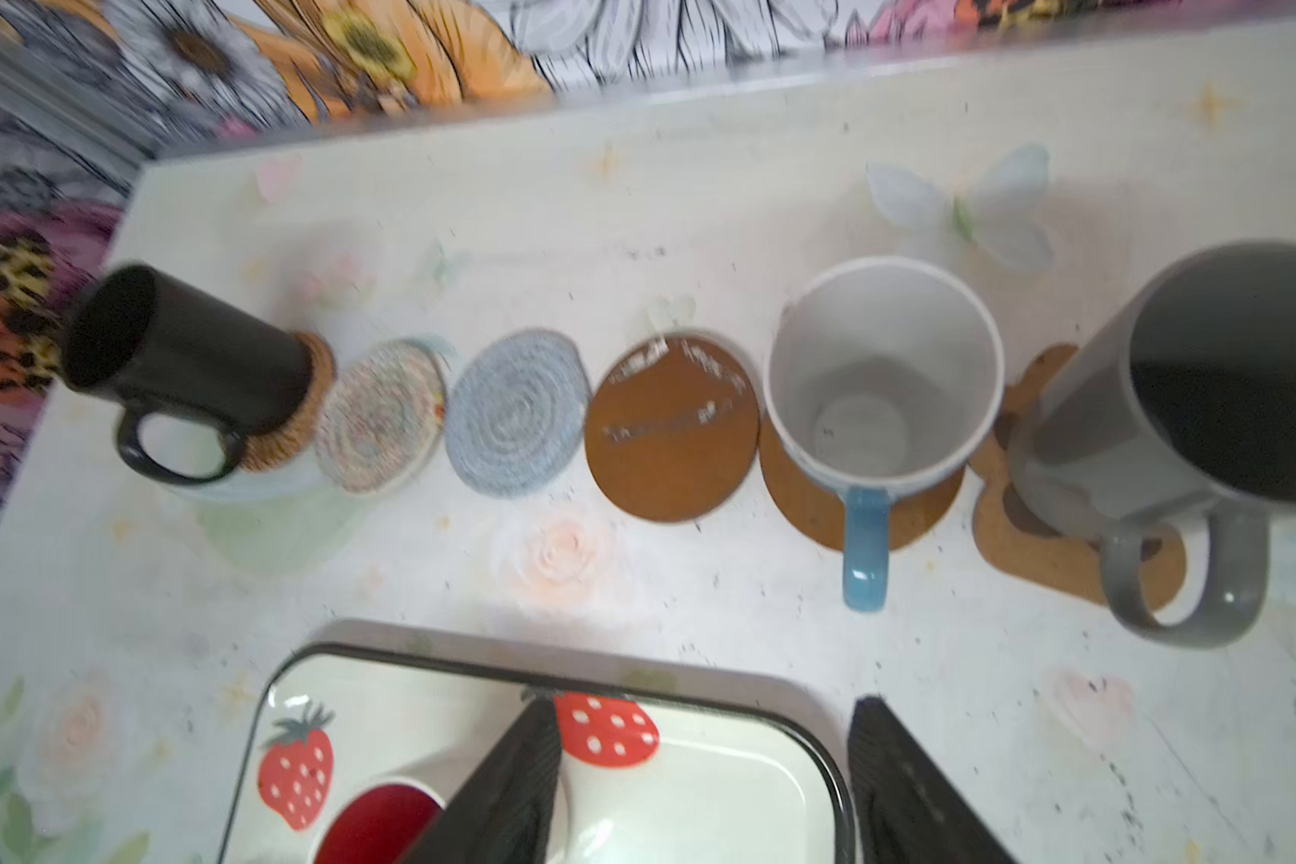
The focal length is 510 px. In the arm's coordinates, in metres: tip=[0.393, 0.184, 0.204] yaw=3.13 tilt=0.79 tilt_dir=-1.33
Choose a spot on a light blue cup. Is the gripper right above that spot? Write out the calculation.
Light blue cup: pixel (877, 343)
Spot straight below the gripper: (786, 642)
Offset right in the picture ≈ 0.055 m
Offset up in the picture ≈ 0.126 m
Picture right, in the arm's axes = (cos(yaw), sin(yaw)) = (cos(3.13), sin(3.13)) = (-1.000, 0.012)
Picture up, in the arm's axes = (-sin(yaw), cos(yaw)) = (-0.012, -1.000)
Move = offset right × picture right + offset up × picture up = 0.055 × (-1.000, 0.012) + 0.126 × (-0.012, -1.000) = (-0.057, -0.125) m
Target = tip + move = (0.393, 0.184) + (-0.057, -0.125) = (0.336, 0.059) m
Distance to move = √((-0.057)² + (-0.125)²) = 0.137 m
Lined up (within 0.02 m)? 0.137 ≥ 0.02, so no
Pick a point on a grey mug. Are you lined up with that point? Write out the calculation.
Grey mug: pixel (1252, 400)
Spot straight below the gripper: (786, 642)
Offset right in the picture ≈ 0.184 m
Offset up in the picture ≈ 0.086 m
Picture right, in the arm's axes = (cos(yaw), sin(yaw)) = (cos(3.13), sin(3.13)) = (-1.000, 0.012)
Picture up, in the arm's axes = (-sin(yaw), cos(yaw)) = (-0.012, -1.000)
Move = offset right × picture right + offset up × picture up = 0.184 × (-1.000, 0.012) + 0.086 × (-0.012, -1.000) = (-0.185, -0.084) m
Target = tip + move = (0.393, 0.184) + (-0.185, -0.084) = (0.208, 0.100) m
Distance to move = √((-0.185)² + (-0.084)²) = 0.203 m
Lined up (within 0.02 m)? 0.203 ≥ 0.02, so no
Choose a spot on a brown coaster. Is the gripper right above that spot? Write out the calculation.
Brown coaster: pixel (674, 406)
Spot straight below the gripper: (786, 642)
Offset right in the picture ≈ -0.059 m
Offset up in the picture ≈ 0.125 m
Picture right, in the arm's axes = (cos(yaw), sin(yaw)) = (cos(3.13), sin(3.13)) = (-1.000, 0.012)
Picture up, in the arm's axes = (-sin(yaw), cos(yaw)) = (-0.012, -1.000)
Move = offset right × picture right + offset up × picture up = -0.059 × (-1.000, 0.012) + 0.125 × (-0.012, -1.000) = (0.057, -0.126) m
Target = tip + move = (0.393, 0.184) + (0.057, -0.126) = (0.450, 0.058) m
Distance to move = √(0.057² + (-0.126)²) = 0.138 m
Lined up (within 0.02 m)? 0.138 ≥ 0.02, so no
